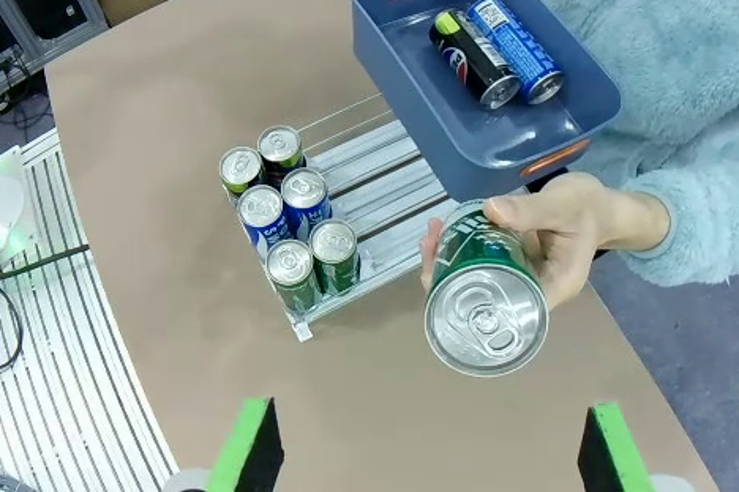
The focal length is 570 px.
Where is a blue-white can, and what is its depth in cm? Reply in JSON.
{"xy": [528, 60], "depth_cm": 57.9}
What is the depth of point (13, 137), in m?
1.694
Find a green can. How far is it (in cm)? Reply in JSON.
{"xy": [289, 259], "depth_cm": 59.5}
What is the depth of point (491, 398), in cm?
69.7
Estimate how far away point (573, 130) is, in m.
0.609
